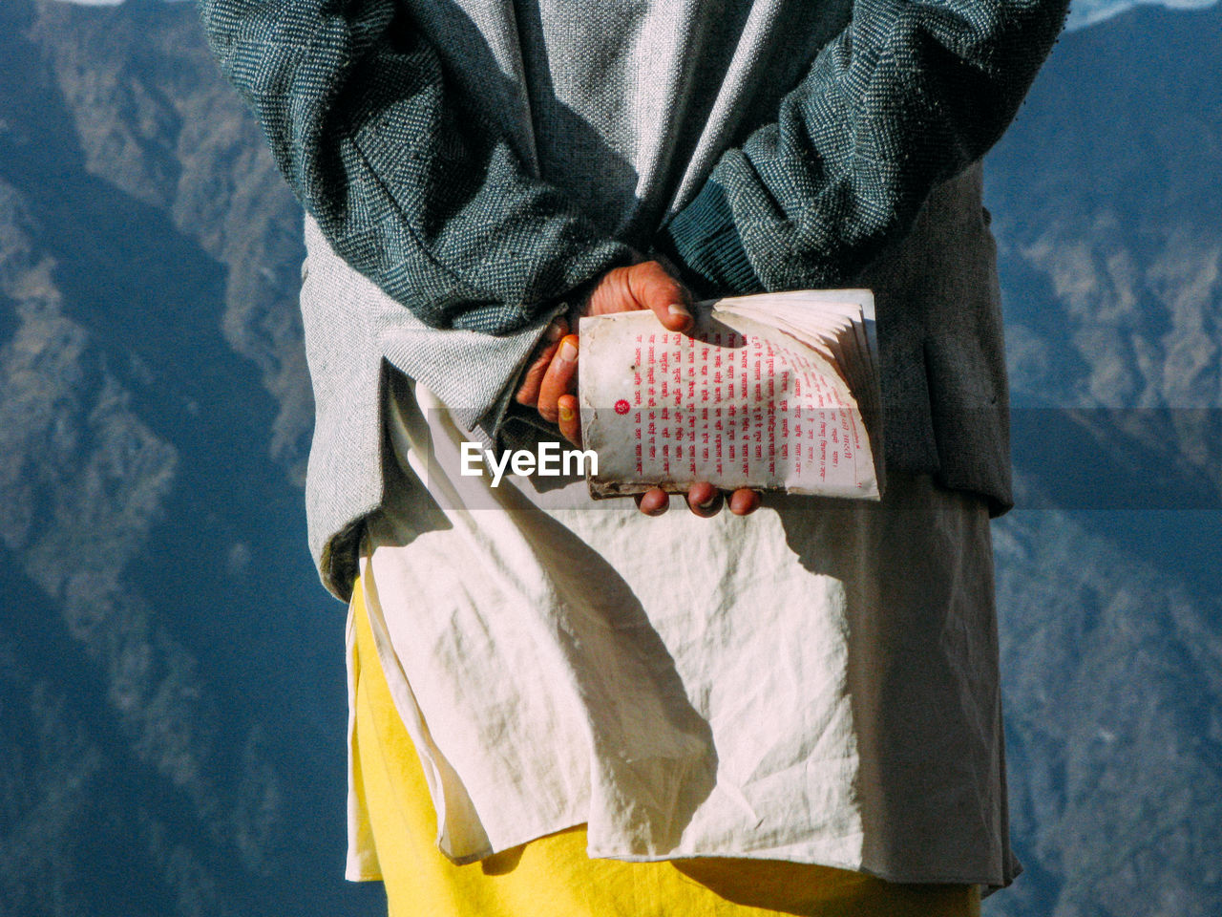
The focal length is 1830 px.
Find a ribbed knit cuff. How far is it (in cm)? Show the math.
Location: (709, 245)
Endpoints: (688, 204), (736, 293)
Apparent size = sqrt((736 - 688)**2 + (293 - 204)**2) = 101 px
Physical size ~ 6.3 cm
Depth = focal length * physical size / apparent size = 1830 * 6.3 / 101 = 114.1 cm
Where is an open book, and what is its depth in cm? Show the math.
Location: (737, 397)
Endpoints: (580, 405), (876, 390)
Apparent size = sqrt((876 - 580)**2 + (405 - 390)**2) = 296 px
Physical size ~ 17.1 cm
Depth = focal length * physical size / apparent size = 1830 * 17.1 / 296 = 105.7 cm
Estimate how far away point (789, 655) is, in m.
1.150
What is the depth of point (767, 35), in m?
1.152
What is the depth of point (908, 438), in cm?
119.1
